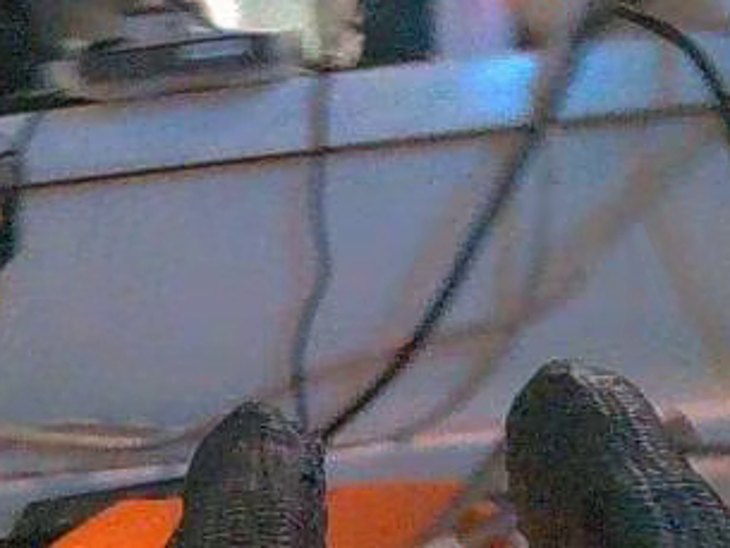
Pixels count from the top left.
Tell me if the surface at x=195, y=240 is nearer to the camera than 20 cm. Answer in JSON.
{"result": false}
Kindly provide the distance between the surface at x=561, y=475 and the surface at x=386, y=379. (Unit: cm) Answer in JSON.
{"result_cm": 41.2}
depth from camera for the surface at x=647, y=264
(Unit: cm) Answer in JSON.
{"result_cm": 51.4}
How far does the surface at x=597, y=63 sit from the surface at x=664, y=25, in cm? Answer in JSON.
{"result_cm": 3.6}
